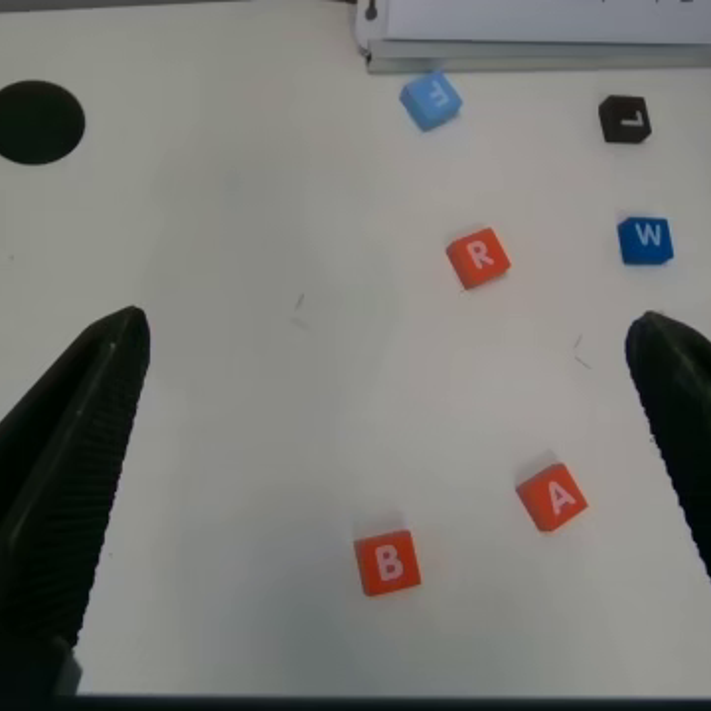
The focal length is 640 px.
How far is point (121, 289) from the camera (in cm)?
36.9
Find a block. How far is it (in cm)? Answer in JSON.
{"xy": [382, 552], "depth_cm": 34.5}
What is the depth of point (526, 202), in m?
0.44
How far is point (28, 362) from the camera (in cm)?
35.0
